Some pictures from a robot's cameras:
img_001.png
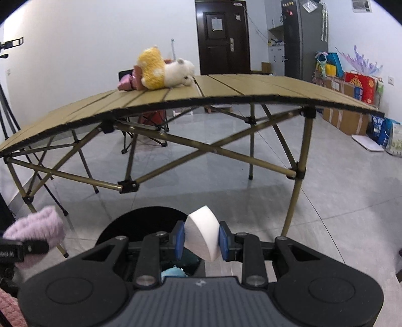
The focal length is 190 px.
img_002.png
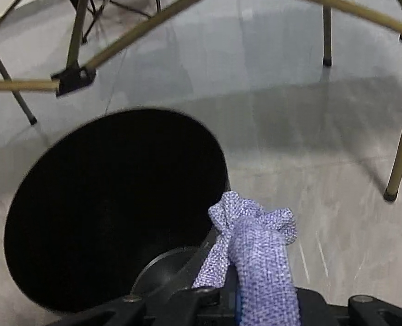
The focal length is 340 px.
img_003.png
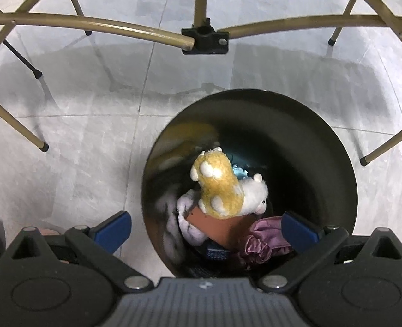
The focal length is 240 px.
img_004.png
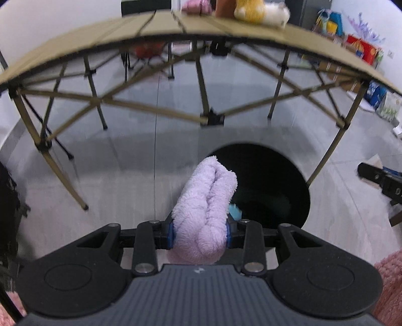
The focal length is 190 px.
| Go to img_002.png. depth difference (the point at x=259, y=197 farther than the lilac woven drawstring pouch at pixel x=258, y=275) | 19 in. |
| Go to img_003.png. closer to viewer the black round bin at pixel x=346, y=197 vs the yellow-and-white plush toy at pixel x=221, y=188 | The black round bin. |
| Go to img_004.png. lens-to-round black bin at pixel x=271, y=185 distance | 17 in. |
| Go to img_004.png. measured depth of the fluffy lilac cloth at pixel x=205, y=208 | 5 in. |
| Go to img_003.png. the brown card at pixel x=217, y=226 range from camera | 14 in. |
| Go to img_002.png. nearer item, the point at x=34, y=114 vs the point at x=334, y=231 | The point at x=334, y=231. |
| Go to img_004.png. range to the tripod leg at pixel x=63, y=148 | 25 in. |
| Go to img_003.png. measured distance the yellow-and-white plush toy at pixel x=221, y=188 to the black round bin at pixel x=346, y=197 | 6 in. |
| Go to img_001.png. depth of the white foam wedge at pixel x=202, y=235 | 5 in. |
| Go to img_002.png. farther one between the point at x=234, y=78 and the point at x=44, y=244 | The point at x=234, y=78. |
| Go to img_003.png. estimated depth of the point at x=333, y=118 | 21 in. |
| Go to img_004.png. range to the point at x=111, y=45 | 7 in. |
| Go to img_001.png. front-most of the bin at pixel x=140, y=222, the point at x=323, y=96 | The point at x=323, y=96. |
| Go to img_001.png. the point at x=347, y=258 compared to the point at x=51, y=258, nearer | The point at x=347, y=258. |
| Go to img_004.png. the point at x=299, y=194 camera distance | 13 in. |
